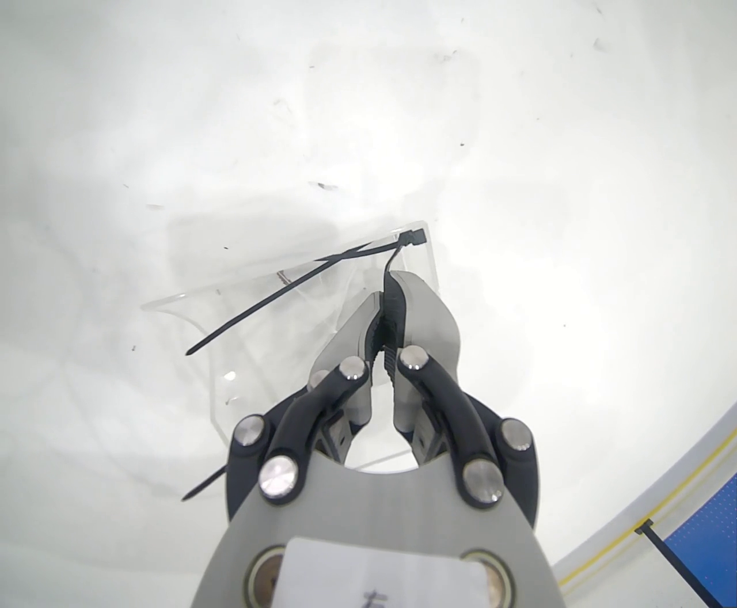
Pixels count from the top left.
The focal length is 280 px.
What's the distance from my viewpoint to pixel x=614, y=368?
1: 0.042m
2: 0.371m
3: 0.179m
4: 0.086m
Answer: 3
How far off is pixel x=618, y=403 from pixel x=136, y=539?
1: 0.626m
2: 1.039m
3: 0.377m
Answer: 3
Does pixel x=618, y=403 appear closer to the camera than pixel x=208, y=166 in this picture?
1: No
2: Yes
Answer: 1
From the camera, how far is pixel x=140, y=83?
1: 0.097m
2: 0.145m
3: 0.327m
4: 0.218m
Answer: 1
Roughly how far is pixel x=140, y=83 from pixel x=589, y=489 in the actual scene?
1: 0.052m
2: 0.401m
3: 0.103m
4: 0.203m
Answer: 2
